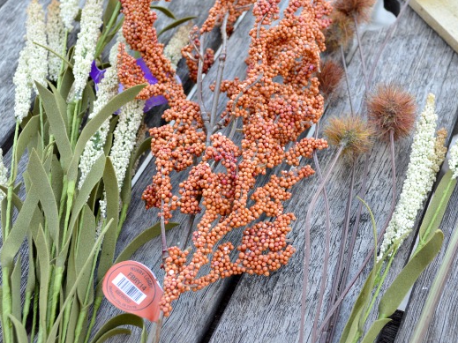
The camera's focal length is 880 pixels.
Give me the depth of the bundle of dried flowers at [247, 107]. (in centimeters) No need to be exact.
68
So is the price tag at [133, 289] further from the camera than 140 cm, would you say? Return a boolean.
false
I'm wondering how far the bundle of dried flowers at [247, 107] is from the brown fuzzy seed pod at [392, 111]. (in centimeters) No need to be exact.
12
